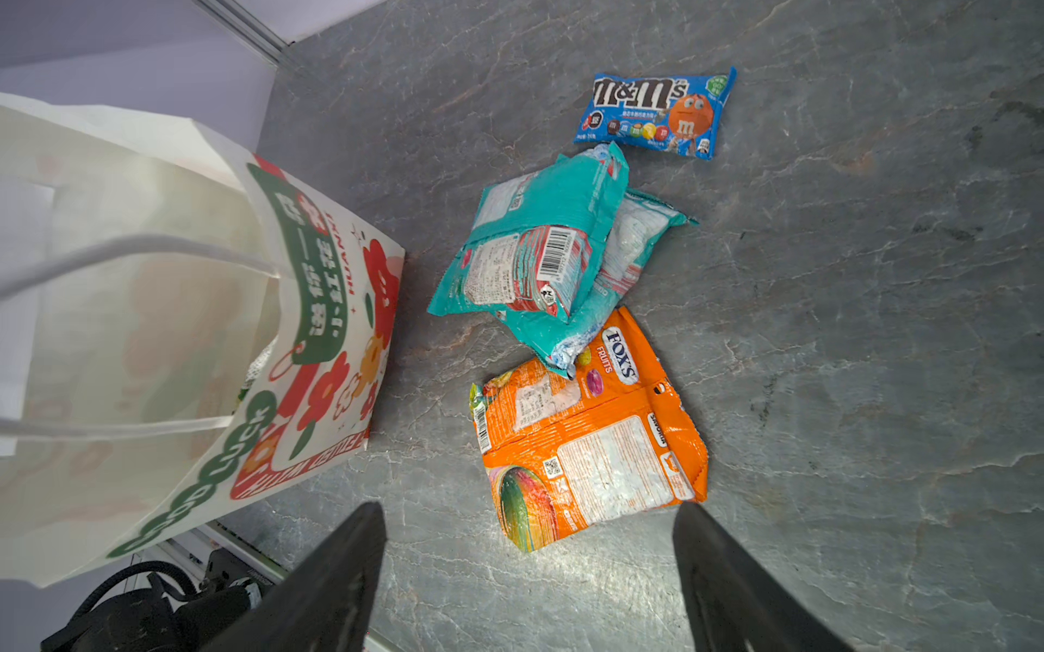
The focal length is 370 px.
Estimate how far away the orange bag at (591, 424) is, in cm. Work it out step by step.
Physical span: about 14.9 cm
Edges: (482, 456), (679, 399)
Span in the image = sqrt((679 - 482)^2 + (456 - 399)^2) = 205 px
Depth = focal length * physical span / span in the image = 370 * 14.9 / 205 = 26.9 cm
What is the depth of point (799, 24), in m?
0.270
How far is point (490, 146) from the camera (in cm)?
38.4
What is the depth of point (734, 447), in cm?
23.9
